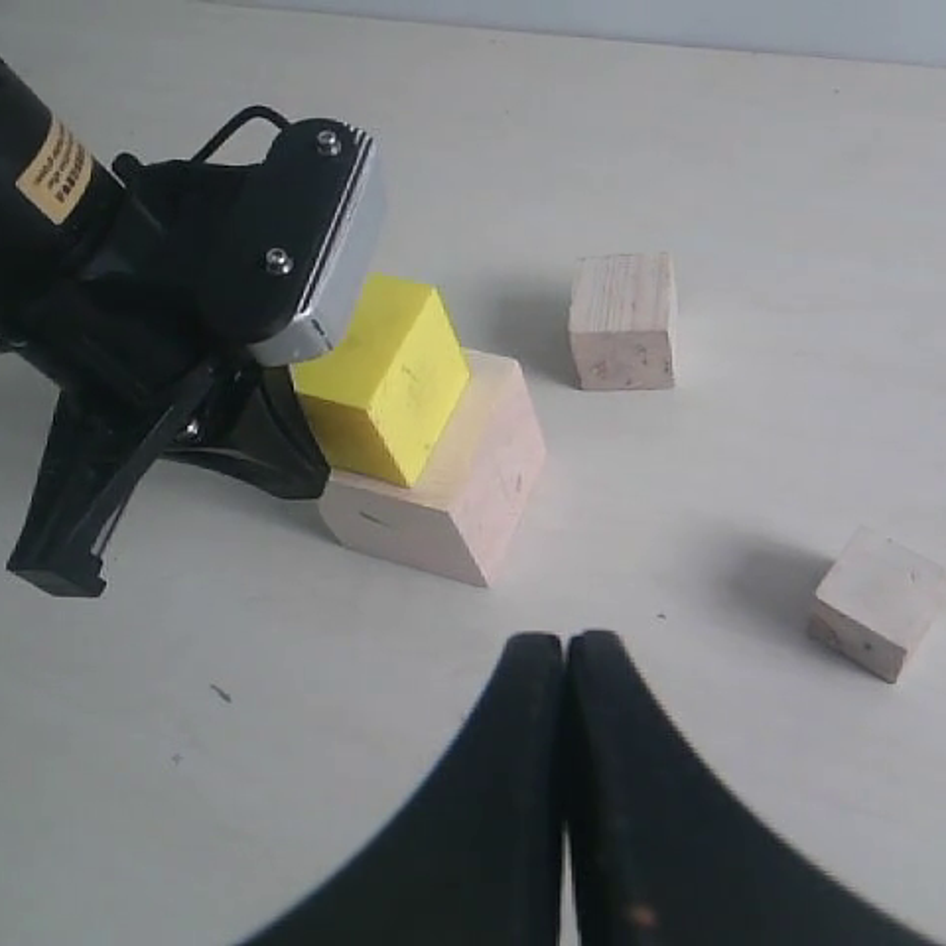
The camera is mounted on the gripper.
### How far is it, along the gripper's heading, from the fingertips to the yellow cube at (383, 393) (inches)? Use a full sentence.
Along the gripper's pointing direction, the yellow cube at (383, 393) lies ahead of the fingertips by 9.5 inches.

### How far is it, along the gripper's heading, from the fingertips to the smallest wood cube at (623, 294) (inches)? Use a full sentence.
Along the gripper's pointing direction, the smallest wood cube at (623, 294) lies ahead of the fingertips by 14.6 inches.

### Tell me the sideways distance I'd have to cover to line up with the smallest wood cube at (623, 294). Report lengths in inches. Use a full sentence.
Lining my fingers up with the smallest wood cube at (623, 294) takes a sideways move of 1.5 inches to the right.

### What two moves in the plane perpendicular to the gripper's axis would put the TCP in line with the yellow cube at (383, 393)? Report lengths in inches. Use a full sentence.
To line the gripper up with the yellow cube at (383, 393) in its own frame, it should move 2.4 inches to the left and 1.5 inches down.

